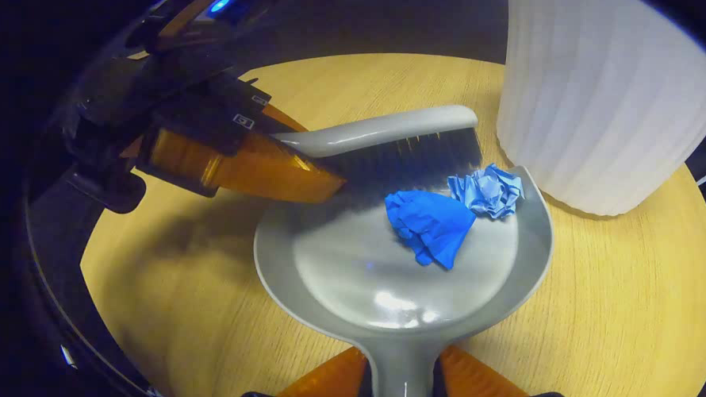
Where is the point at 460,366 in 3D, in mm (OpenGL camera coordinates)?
(48, -90, -87)

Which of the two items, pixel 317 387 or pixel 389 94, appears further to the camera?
pixel 389 94

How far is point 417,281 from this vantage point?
15.0cm

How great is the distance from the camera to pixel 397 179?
206mm

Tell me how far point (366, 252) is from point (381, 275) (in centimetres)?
2.1

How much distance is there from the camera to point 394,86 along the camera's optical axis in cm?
30.3

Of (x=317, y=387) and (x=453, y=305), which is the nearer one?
(x=317, y=387)

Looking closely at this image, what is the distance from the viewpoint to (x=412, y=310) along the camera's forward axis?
13.9 cm

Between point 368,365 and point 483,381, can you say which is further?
point 368,365

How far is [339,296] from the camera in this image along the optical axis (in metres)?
0.15

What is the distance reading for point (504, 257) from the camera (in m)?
0.14

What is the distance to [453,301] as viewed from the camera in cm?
13.5

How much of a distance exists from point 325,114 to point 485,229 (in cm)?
22.4

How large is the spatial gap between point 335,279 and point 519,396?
0.439 ft

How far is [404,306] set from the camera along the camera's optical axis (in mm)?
142

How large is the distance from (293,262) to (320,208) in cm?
5.2

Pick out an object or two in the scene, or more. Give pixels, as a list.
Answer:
- small grey plastic broom (378, 133)
- pale wood-grain worktop (624, 324)

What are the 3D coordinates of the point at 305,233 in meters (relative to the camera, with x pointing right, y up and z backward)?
(-0.035, -0.028, -0.184)
